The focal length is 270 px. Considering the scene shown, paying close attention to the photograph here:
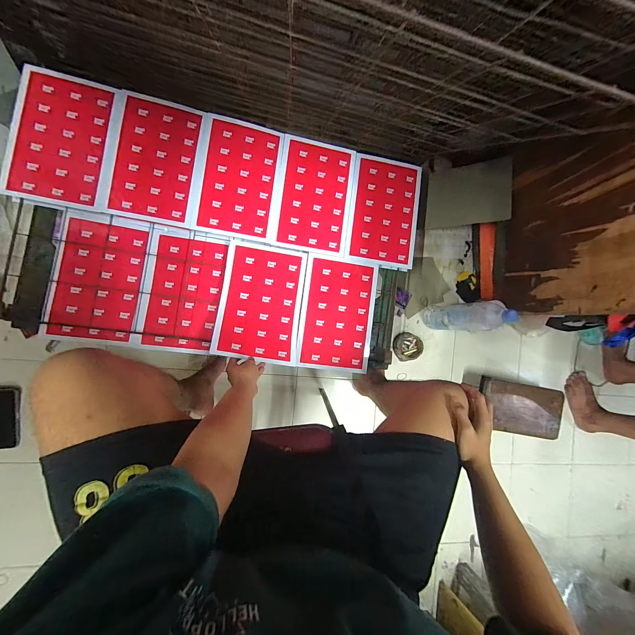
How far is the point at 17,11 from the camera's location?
61.1 centimetres

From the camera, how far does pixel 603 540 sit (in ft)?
4.346

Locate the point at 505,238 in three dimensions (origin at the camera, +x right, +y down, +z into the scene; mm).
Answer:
(621, -260, 897)

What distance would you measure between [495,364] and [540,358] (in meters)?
0.189

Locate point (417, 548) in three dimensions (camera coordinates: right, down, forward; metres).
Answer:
(0.151, 0.351, 0.412)

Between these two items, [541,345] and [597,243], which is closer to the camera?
[597,243]

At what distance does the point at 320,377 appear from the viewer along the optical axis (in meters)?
0.964

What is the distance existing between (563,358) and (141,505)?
1.518 metres

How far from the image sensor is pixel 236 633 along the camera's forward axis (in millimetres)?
176

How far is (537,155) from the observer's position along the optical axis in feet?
2.539

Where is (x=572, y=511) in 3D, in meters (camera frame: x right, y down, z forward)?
(1.168, 0.889, 1.242)

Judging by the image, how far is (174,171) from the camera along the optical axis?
0.736 metres

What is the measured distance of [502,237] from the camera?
2.963 feet

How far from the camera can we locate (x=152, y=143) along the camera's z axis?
72.7 cm

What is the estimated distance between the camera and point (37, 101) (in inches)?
27.38

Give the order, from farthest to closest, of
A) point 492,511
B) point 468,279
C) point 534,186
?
1. point 468,279
2. point 534,186
3. point 492,511

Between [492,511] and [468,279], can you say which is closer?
[492,511]

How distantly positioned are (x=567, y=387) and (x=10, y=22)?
2145 millimetres

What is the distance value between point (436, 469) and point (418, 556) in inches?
4.95

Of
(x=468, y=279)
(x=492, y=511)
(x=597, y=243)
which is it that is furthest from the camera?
(x=468, y=279)

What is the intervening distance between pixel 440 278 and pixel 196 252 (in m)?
0.873

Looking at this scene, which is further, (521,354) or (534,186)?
(521,354)

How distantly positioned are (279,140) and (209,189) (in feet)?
0.815
